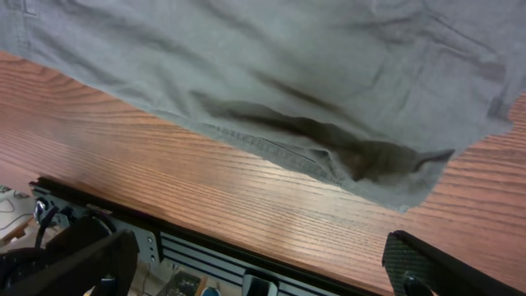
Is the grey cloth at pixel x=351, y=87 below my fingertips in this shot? No.
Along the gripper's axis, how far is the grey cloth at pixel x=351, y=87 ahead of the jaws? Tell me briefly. I'd say 5.8 inches.
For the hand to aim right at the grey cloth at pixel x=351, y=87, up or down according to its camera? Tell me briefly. Should be up.
